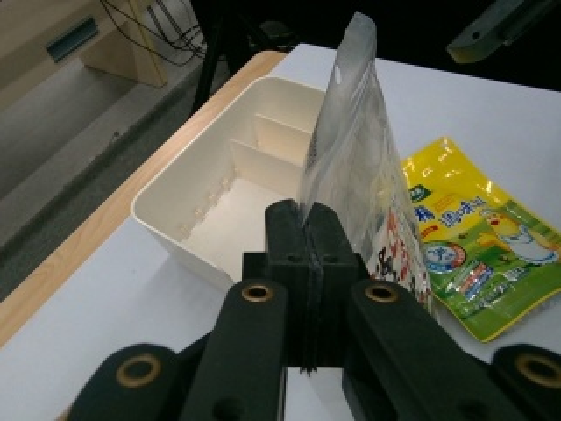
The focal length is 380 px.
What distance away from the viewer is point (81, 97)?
1.73m

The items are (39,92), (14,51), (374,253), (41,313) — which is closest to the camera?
(374,253)

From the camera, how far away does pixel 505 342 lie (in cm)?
32.8

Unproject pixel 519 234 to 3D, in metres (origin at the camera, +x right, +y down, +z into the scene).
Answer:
(0.221, 0.022, 0.364)

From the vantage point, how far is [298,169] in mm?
393

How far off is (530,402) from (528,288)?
320 mm

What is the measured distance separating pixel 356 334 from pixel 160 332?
33.8cm

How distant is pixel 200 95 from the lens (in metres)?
1.46

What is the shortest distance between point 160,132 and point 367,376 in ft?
5.08

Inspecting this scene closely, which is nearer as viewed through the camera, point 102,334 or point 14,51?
point 102,334

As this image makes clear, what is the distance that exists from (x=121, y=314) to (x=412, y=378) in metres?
0.39

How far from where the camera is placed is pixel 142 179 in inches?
20.61

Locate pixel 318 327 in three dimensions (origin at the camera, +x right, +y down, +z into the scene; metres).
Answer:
(0.008, 0.025, 0.083)

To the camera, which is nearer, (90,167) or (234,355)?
(234,355)

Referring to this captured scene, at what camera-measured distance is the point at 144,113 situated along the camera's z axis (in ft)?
5.22

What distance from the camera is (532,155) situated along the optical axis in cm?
44.2

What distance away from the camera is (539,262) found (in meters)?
0.34

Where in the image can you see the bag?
(360, 158)
